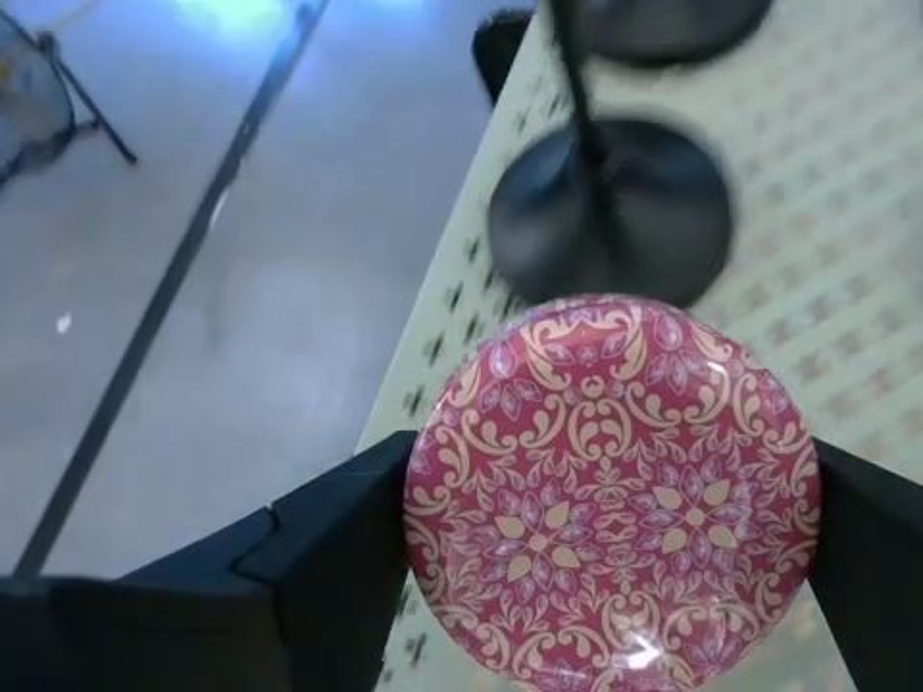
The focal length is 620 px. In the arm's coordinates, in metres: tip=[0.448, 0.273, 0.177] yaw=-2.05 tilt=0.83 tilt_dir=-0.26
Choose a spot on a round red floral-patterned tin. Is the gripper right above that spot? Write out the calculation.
Round red floral-patterned tin: at (612, 494)
Going straight down, the gripper lands at: (601, 460)
Error right in the picture: about 0.004 m
Error up in the picture: about -0.010 m
Picture right, in the arm's axes = (cos(yaw), sin(yaw)) = (cos(-2.05), sin(-2.05)) = (-0.461, -0.887)
Picture up, in the arm's axes = (-sin(yaw), cos(yaw)) = (0.887, -0.461)
Move = error right * picture right + error up * picture up = 0.004 * (-0.461, -0.887) + (-0.010) * (0.887, -0.461) = (-0.011, 0.001) m
Goal = tip + move = (0.448, 0.273) + (-0.011, 0.001) = (0.437, 0.274) m
Length of the move = sqrt((-0.011)^2 + 0.001^2) = 0.011 m
Lined up (within 0.02 m)? 0.011 < 0.02, so yes
